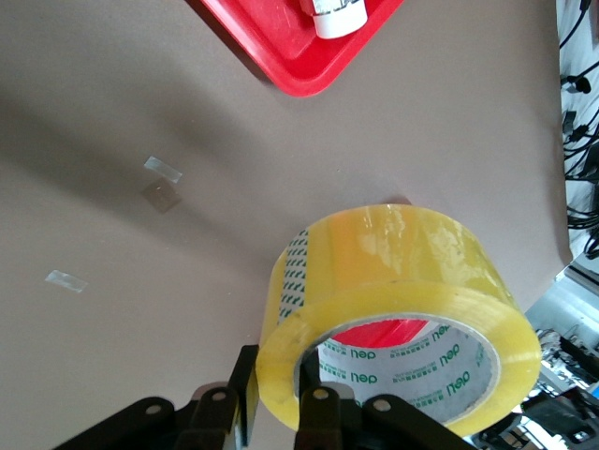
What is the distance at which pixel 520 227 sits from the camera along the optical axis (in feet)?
2.292

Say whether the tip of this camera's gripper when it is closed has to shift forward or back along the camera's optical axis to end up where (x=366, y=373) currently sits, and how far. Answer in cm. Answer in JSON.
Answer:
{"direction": "forward", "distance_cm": 2.4}

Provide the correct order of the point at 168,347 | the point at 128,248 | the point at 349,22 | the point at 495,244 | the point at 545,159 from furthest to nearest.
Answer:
the point at 495,244 → the point at 545,159 → the point at 168,347 → the point at 128,248 → the point at 349,22

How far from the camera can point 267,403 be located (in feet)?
0.486

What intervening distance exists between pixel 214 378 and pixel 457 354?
0.402m

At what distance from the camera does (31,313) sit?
0.313 metres

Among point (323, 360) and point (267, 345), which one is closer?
point (267, 345)

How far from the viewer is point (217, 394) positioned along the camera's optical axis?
118 millimetres

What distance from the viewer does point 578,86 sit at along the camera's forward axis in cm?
52.4

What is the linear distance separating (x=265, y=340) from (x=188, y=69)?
221 millimetres

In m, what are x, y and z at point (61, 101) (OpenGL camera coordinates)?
(-0.162, 0.085, -0.242)

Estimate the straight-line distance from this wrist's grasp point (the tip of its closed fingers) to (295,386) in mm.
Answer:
23

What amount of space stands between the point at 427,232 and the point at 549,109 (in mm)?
535

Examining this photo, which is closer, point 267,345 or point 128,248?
point 267,345

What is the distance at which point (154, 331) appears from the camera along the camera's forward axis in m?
0.393

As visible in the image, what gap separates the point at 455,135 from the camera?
17.94 inches

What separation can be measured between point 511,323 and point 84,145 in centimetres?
28.5

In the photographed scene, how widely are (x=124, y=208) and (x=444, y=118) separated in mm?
360

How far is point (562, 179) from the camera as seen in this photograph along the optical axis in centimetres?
67.2

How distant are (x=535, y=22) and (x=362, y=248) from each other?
1.494ft

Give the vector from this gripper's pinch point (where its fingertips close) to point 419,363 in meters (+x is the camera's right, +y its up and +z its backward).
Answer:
(0.070, -0.006, -0.019)

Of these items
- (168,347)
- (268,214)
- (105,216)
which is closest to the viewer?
(105,216)

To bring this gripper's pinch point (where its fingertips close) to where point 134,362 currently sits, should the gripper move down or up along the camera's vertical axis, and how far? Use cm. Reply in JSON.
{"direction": "down", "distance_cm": 8.7}

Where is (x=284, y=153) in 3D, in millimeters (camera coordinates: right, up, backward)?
(-18, 73, -349)

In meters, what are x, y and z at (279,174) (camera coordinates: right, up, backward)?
(-0.023, 0.054, -0.359)

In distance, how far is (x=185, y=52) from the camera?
262 mm

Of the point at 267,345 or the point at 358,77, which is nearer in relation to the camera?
the point at 267,345
